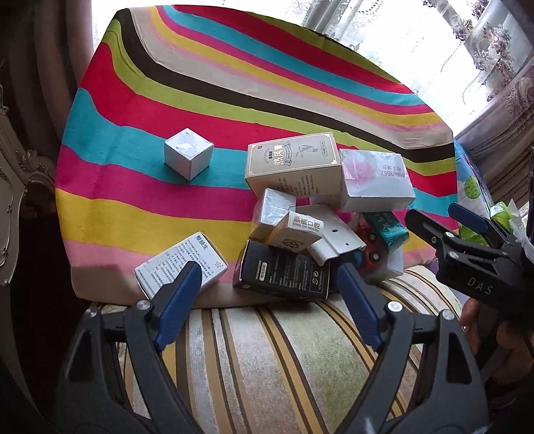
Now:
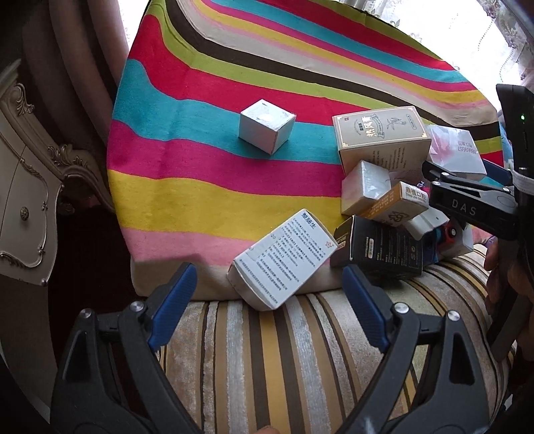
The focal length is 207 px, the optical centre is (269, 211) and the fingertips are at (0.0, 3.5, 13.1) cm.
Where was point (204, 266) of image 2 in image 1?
[121, 275]
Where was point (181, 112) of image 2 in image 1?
[119, 139]
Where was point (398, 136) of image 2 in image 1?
[306, 164]
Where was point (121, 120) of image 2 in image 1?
[69, 145]
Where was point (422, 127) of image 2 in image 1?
[335, 154]
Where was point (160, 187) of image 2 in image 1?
[93, 206]
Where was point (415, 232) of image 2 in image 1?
[318, 257]
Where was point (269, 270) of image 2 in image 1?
[160, 281]
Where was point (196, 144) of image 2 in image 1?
[125, 170]
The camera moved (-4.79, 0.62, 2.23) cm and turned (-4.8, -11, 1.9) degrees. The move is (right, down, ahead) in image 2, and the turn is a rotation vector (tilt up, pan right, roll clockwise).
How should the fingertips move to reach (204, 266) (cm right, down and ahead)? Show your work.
Match in image 1: (121, 275)
Lens distortion: too large to triangulate
Estimated depth ≈ 13.4 cm
Right of the camera ≈ -4.4 cm
Down from the camera ≈ 3.8 cm
Offset = (right, down, depth) - fingertips = (-4.4, 3.8, 13.4) - (0.0, 3.5, 13.1) = (-4.4, 0.3, 0.3) cm
Would closing now pinch that exact spot? maybe
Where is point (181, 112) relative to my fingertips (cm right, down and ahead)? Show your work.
Match in image 1: (119, 139)
Lens distortion: too large to triangulate
Estimated depth ≈ 17.7 cm
Right of the camera ≈ -8.7 cm
Down from the camera ≈ -9.8 cm
Offset = (right, down, depth) - fingertips = (-8.7, -9.8, 17.7) - (0.0, 3.5, 13.1) = (-8.7, -13.3, 4.6) cm
Would closing now pinch that exact spot? no
